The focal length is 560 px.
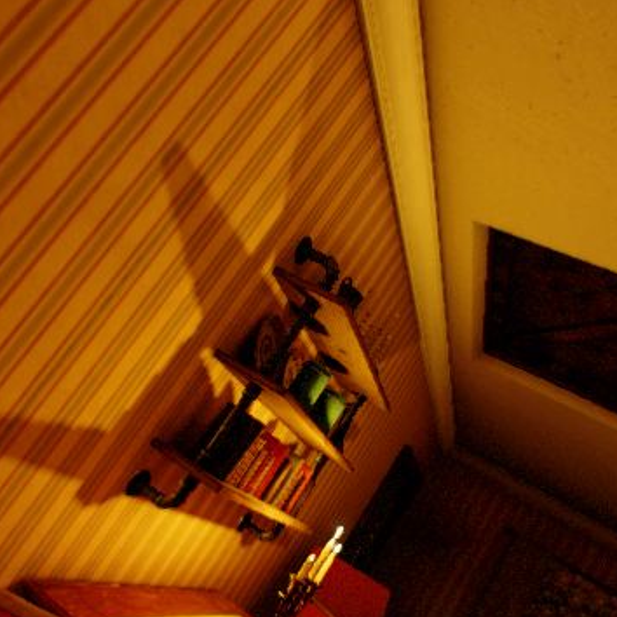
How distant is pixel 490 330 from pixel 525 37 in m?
2.79

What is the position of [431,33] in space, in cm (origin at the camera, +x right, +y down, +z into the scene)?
(49, -107, 237)

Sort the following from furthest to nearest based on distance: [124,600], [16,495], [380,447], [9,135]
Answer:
[380,447]
[124,600]
[16,495]
[9,135]

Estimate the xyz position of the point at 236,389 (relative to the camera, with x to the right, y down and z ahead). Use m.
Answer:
(-0.33, 0.38, 2.53)

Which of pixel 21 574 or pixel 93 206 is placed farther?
pixel 21 574

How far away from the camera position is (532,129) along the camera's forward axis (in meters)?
2.44

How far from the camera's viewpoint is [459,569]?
6.99 metres

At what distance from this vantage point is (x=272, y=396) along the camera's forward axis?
7.49 feet

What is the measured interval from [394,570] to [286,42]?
6977mm

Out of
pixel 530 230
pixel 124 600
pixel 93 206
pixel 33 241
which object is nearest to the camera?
pixel 33 241

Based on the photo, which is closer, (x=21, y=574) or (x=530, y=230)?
(x=21, y=574)

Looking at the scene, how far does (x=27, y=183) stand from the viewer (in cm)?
139

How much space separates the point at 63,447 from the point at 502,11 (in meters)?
2.13

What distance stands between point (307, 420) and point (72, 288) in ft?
3.83

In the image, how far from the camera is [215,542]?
298 centimetres

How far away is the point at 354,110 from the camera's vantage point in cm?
243

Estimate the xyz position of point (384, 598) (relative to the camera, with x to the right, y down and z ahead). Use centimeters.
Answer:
(61, 235, 423)

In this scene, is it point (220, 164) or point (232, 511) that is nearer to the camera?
point (220, 164)

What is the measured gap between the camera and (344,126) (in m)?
2.41

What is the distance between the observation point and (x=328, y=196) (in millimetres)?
2529

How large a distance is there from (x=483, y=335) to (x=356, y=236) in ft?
7.06

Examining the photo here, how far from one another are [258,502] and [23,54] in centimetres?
177

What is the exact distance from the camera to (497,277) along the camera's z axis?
386 centimetres
